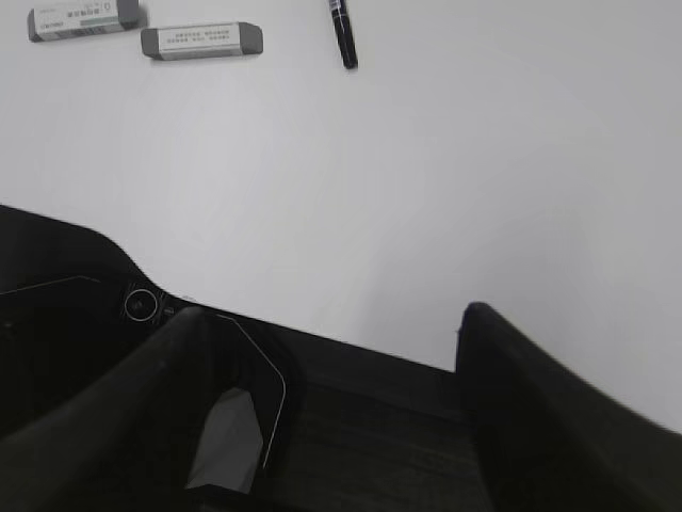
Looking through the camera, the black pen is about 290 mm away.
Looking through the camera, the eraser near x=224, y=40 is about 286 mm away.
